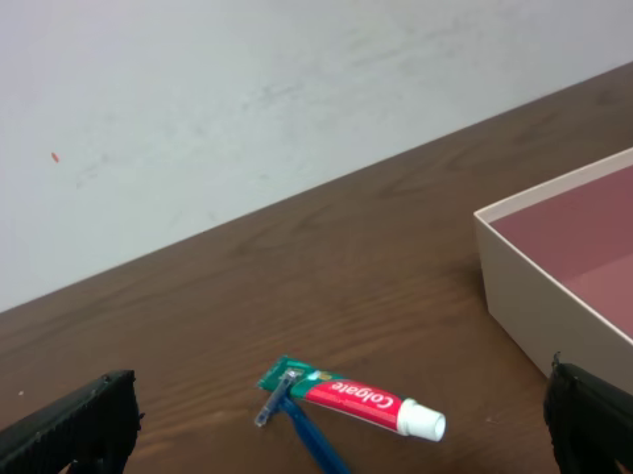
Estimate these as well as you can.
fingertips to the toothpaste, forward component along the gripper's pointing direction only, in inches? Roughly 5.8 inches.
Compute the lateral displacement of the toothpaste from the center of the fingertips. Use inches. 0.3 inches left.
